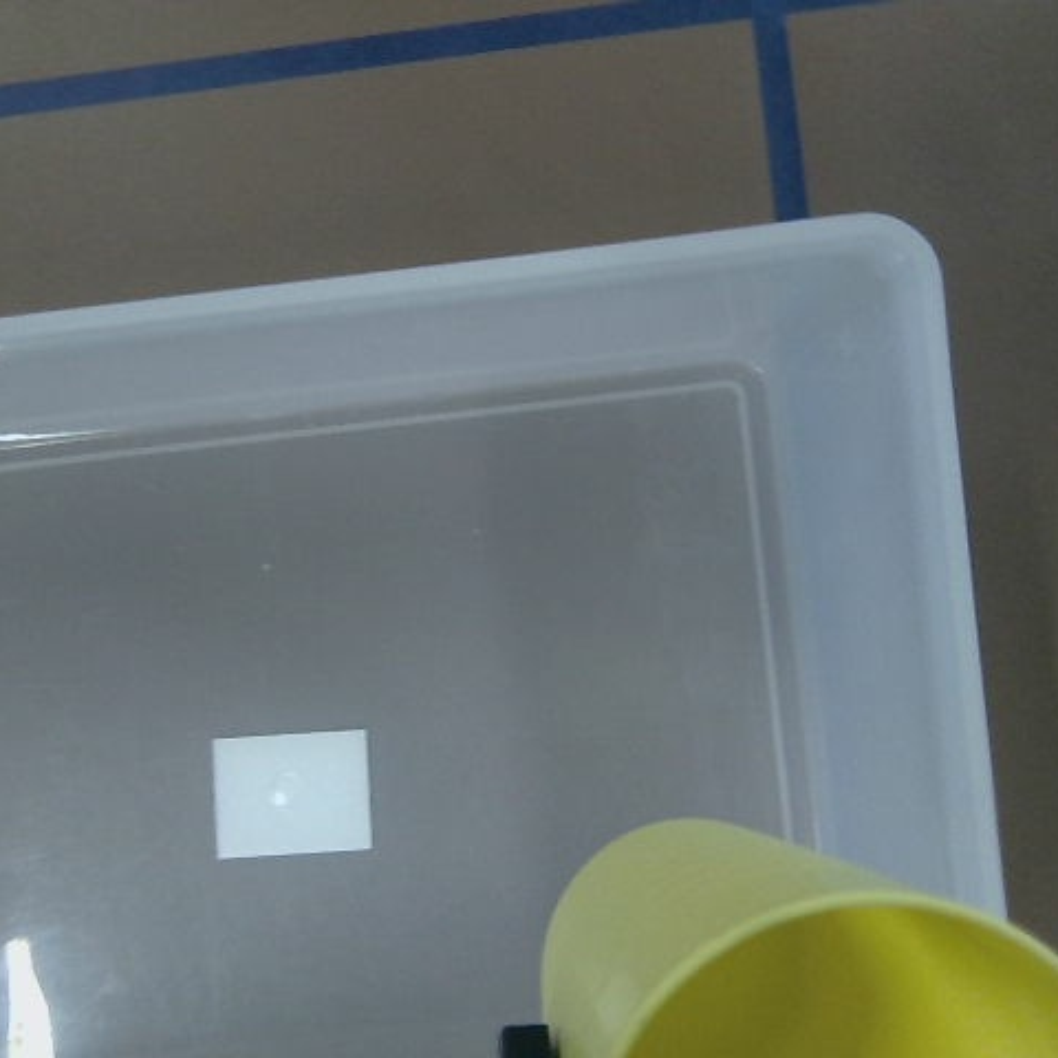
need width of the white label approximately 4.5 cm
Please tell me the depth of the white label as seen from the camera. approximately 29.9 cm
